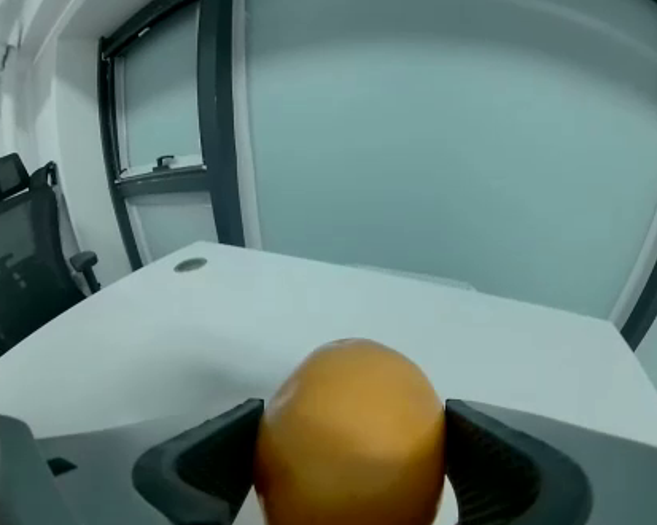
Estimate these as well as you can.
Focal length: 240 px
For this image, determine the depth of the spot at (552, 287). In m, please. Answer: Along the camera's viewing axis, the spot at (552, 287) is 0.660 m out.
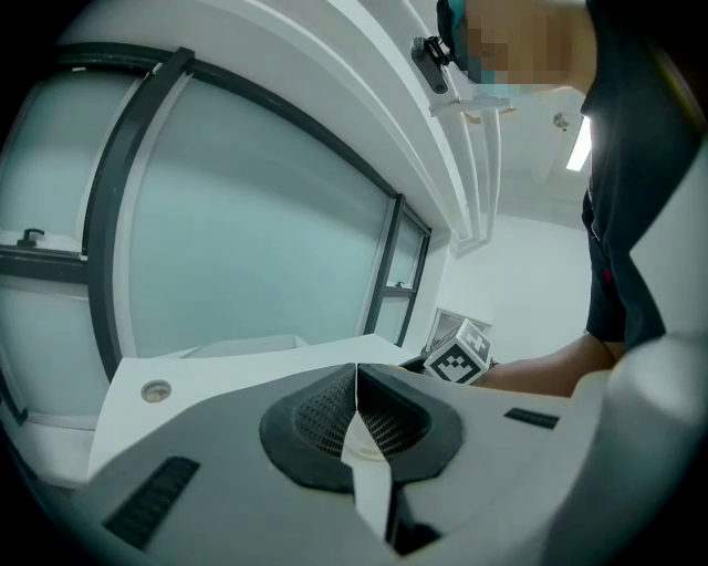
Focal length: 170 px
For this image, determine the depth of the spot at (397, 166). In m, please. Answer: Along the camera's viewing axis, the spot at (397, 166) is 0.993 m out.
